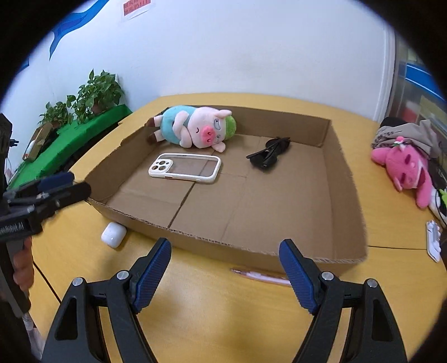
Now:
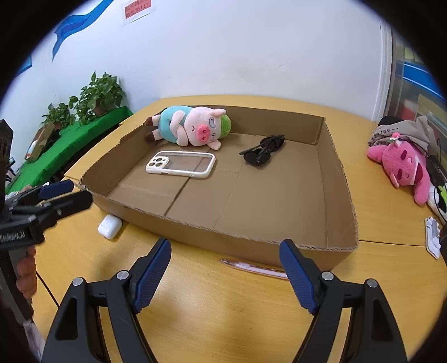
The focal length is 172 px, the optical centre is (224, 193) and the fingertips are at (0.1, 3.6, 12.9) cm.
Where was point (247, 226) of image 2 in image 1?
[256, 234]
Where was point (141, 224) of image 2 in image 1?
[147, 233]
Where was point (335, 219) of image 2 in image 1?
[344, 228]
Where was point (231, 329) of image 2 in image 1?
[234, 333]
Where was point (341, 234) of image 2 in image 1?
[350, 244]
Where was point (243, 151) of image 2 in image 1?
[249, 154]
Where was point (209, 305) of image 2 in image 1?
[213, 310]
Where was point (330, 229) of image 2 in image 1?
[338, 237]
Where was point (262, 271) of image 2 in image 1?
[268, 278]
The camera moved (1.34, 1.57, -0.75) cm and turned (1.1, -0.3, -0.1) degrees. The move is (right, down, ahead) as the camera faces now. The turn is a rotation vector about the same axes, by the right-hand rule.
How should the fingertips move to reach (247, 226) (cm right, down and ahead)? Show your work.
Same point in image 1: (256, 234)
Lens distortion: too large to triangulate
Depth ≈ 24.7 cm
Right of the camera = (x − centre x) × depth / focal length = (247 − 224) × 24.7 / 172 = 3.3 cm
Down from the camera = (y − centre y) × depth / focal length = (226 − 193) × 24.7 / 172 = 4.7 cm
Offset = (right, down, depth) − fingertips = (3.3, 4.7, 24.7) − (0.1, 3.6, 12.9) = (3.2, 1.1, 11.8) cm
If I closed now, would that point be between the fingertips? no
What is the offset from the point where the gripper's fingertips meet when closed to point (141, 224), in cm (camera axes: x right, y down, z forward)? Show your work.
Same point in image 1: (147, 233)
Lens distortion: too large to triangulate
Depth ≈ 23.2 cm
Right of the camera ≈ -12.4 cm
Down from the camera ≈ 4.7 cm
Offset = (right, down, depth) − fingertips = (-12.4, 4.7, 23.2) − (0.1, 3.6, 12.9) = (-12.5, 1.1, 10.3) cm
If I closed now, would that point be between the fingertips? no
